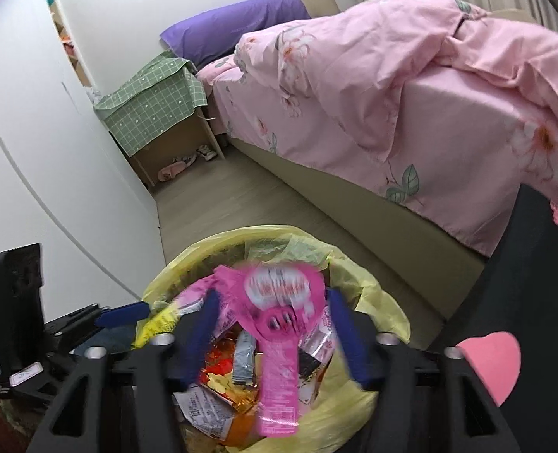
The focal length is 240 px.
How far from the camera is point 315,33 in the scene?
306 millimetres

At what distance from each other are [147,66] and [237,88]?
1.02 metres

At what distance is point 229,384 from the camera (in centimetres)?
15.2

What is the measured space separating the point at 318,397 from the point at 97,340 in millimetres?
269

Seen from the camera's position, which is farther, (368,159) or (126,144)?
(126,144)

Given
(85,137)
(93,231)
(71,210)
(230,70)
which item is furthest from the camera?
(230,70)

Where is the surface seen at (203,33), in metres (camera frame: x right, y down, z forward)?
(-0.512, -1.350, 1.202)

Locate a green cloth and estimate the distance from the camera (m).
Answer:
[157, 104], 1.159 m

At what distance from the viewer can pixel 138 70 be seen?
4.080ft

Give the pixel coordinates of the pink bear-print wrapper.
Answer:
(277,337)

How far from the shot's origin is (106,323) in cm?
17.1

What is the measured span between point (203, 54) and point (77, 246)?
1.49 metres

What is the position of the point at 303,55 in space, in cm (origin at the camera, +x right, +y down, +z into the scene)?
(4.1, -28.1, 32.0)

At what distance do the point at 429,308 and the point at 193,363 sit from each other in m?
0.69

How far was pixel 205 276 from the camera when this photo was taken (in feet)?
0.78

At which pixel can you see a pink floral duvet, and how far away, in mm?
(408,89), 280 mm

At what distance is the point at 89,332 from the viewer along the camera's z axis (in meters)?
0.15

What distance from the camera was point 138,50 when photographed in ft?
3.78

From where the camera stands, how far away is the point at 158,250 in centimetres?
105.0

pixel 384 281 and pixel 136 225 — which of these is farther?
pixel 136 225

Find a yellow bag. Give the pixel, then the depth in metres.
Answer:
(373, 294), 0.154 metres
